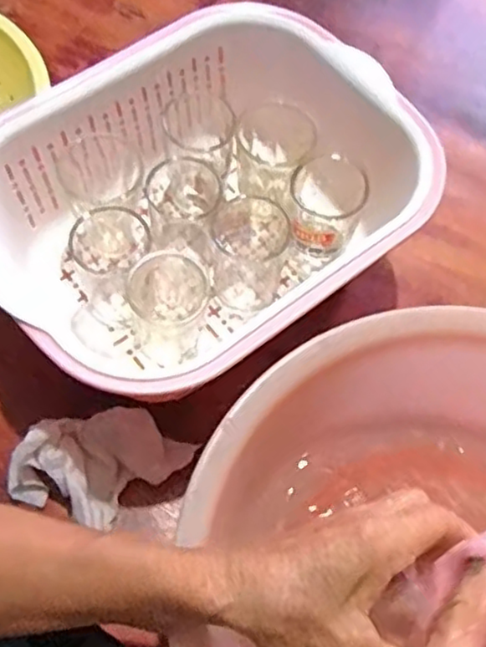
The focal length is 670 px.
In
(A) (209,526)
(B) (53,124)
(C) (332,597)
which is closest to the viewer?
(C) (332,597)

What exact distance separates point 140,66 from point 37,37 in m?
0.212

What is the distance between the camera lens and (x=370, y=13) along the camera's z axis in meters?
0.690

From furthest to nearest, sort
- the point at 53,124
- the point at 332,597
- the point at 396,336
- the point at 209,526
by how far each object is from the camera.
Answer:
1. the point at 53,124
2. the point at 396,336
3. the point at 209,526
4. the point at 332,597

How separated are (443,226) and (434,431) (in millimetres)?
185

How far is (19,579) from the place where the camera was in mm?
300

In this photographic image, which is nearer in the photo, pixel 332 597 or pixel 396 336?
pixel 332 597

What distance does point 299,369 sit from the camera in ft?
1.305

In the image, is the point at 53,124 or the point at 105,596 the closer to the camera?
the point at 105,596

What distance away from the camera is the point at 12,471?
44.5 cm

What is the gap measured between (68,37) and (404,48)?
0.326 meters

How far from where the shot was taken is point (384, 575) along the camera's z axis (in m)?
0.305

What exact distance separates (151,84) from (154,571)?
36.3cm

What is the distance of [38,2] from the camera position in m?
0.677

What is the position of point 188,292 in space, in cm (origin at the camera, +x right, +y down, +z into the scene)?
(-4.2, -2.2, 51.2)

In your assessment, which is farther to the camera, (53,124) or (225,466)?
(53,124)

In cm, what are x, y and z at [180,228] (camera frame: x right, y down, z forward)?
(-5.0, -7.4, 53.4)

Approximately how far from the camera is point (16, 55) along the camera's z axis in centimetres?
58.2

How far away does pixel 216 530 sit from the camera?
14.33 inches

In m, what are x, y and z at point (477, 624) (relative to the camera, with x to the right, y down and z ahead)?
(0.097, 0.126, 0.276)

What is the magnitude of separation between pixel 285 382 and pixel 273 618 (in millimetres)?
142

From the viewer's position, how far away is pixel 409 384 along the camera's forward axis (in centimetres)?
46.0

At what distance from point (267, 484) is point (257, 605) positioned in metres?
0.143
